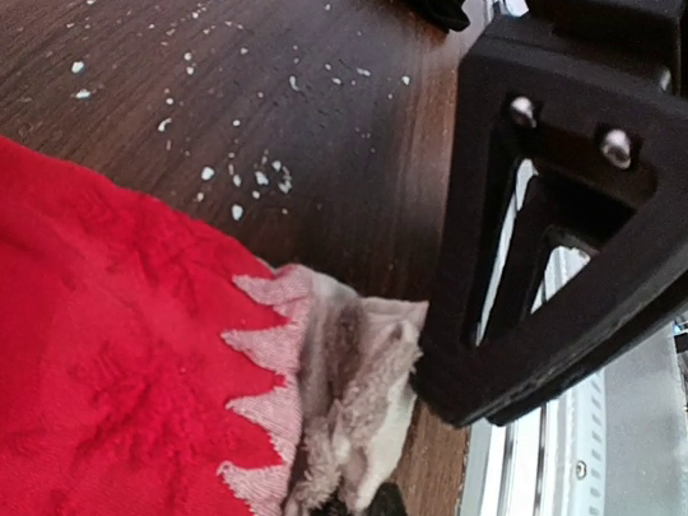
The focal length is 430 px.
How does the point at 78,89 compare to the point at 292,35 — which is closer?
the point at 78,89

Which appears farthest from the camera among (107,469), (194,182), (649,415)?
(649,415)

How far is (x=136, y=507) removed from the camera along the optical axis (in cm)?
5.6

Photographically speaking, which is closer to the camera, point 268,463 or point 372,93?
point 268,463

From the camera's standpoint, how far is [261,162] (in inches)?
4.79

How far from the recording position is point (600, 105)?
64 millimetres

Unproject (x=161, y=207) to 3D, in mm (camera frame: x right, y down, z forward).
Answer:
(-38, -11, 83)

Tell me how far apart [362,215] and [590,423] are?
179 millimetres

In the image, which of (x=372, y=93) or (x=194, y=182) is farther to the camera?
(x=372, y=93)

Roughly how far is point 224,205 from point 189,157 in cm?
1.6

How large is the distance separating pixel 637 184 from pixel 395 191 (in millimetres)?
100

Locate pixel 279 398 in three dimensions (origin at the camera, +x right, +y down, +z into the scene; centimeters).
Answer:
(-1.3, 2.7, 8.0)

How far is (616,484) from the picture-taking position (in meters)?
0.207

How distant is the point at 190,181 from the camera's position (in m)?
0.104

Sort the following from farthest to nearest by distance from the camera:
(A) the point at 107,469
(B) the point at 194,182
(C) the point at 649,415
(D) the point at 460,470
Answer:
(C) the point at 649,415
(D) the point at 460,470
(B) the point at 194,182
(A) the point at 107,469

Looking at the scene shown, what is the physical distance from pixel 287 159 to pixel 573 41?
8.7 cm

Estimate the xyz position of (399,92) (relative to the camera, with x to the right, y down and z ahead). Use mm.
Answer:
(25, -78, 190)

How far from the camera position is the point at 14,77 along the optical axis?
0.079m

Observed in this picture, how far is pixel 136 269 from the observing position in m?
0.075

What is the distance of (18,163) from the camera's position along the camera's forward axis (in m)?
0.067

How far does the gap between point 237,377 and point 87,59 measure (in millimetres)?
93

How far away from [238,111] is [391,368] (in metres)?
0.088

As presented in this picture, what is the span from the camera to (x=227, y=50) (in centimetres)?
12.9
